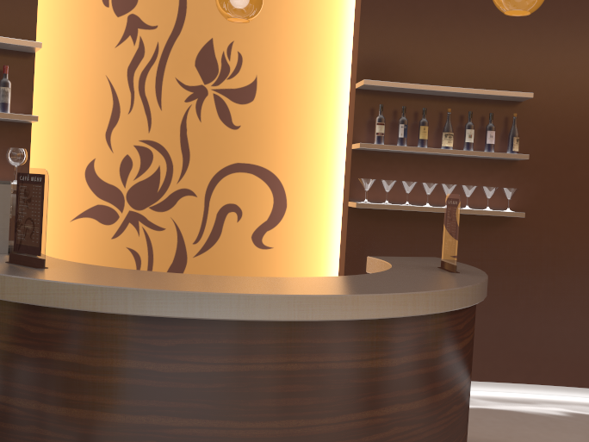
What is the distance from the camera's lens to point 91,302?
286 centimetres

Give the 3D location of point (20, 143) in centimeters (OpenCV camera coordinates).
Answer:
(-173, -49, 493)

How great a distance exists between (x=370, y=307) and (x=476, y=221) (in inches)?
115

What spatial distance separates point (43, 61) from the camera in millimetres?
5684

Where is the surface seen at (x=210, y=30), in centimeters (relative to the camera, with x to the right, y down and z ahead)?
(-66, -149, 601)

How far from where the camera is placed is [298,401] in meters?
2.96

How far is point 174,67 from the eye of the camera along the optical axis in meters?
5.95

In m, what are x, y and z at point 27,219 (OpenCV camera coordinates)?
(-1.13, -0.01, 3.31)

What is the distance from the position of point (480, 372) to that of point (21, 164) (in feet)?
11.7

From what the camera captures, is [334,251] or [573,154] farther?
[334,251]

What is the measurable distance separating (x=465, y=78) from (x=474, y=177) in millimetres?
746

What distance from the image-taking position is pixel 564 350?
573 centimetres

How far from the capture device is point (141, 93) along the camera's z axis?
5.89m

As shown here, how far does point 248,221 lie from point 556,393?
277cm

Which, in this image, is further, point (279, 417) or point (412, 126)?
point (412, 126)

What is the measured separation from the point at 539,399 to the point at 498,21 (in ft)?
9.42

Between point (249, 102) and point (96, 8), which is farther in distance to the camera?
point (249, 102)

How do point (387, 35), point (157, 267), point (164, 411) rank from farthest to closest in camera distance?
point (157, 267) > point (387, 35) > point (164, 411)

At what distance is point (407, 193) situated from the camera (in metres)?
5.54

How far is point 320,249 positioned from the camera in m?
6.38

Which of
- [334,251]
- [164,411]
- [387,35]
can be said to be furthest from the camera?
[334,251]

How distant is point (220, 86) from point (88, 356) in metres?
3.51

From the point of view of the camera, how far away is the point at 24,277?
2957 millimetres
